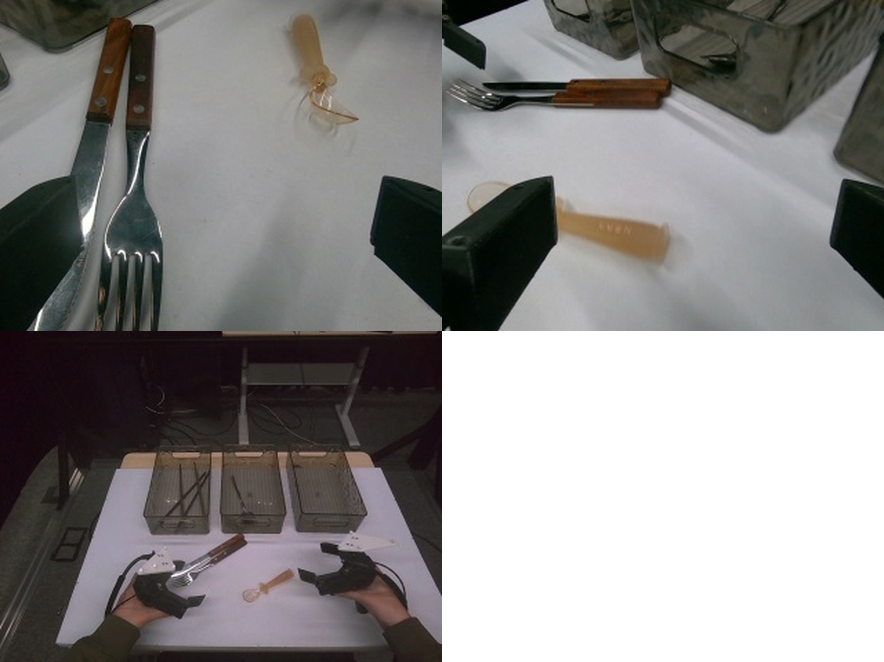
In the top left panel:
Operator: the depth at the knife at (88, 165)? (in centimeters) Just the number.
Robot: 13.8
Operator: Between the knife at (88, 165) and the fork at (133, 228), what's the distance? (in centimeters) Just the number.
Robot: 3.8
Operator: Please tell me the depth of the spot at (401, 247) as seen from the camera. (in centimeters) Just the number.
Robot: 7.6
